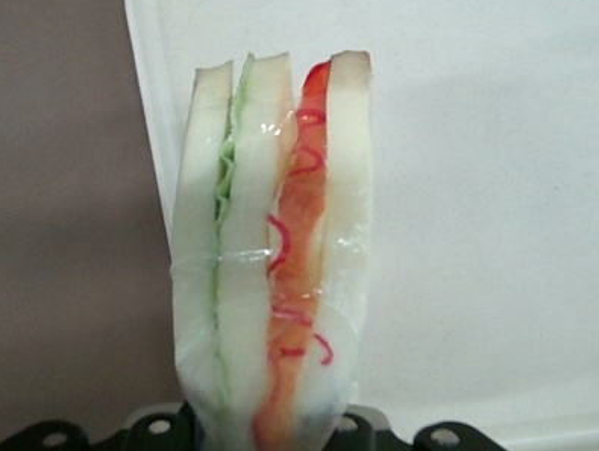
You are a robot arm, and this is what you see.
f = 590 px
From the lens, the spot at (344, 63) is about 14 centimetres away.
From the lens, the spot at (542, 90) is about 26 centimetres away.
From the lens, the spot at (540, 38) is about 25 centimetres away.
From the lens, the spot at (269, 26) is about 26 centimetres away.
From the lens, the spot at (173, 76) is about 26 centimetres away.
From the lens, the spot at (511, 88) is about 26 centimetres away.
